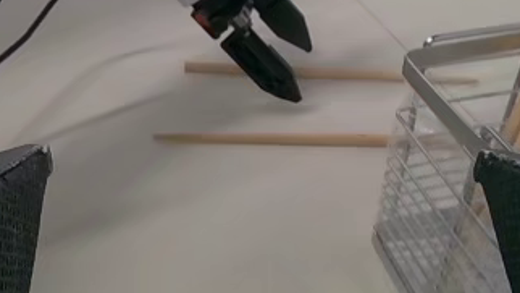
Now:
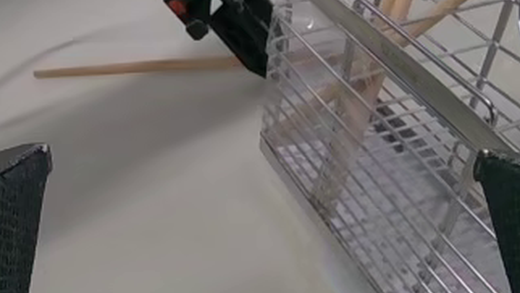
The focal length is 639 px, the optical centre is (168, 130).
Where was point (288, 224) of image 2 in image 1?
out of view
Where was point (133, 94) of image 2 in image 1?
[248, 169]
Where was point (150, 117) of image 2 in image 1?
[263, 195]
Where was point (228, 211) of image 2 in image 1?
out of view
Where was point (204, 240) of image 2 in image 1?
out of view
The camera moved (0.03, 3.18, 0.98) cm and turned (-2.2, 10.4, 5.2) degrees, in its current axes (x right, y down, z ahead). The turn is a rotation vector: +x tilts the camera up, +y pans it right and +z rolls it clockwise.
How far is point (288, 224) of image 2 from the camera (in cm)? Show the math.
Same point in image 1: out of view, so can't triangulate
Depth ≈ 34.0 cm
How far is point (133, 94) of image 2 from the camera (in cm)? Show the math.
Same point in image 1: (248, 169)
Lens distortion: small
With the camera's turn undone = (248, 169) rotated by (2.2, -10.4, -5.2) degrees = (134, 142)
Disparity in y = 142 − 94 = 48 px
Pixels from centre = 142 − 130 = 12 px
Depth = (focal length × move down − pixels from centre × move ahead) / disparity = (639 × 3.18 − 12 × 0.98) / 48 = (2032.02 − 11.76) / 48 = 2020.26 / 48 = 42.1 cm
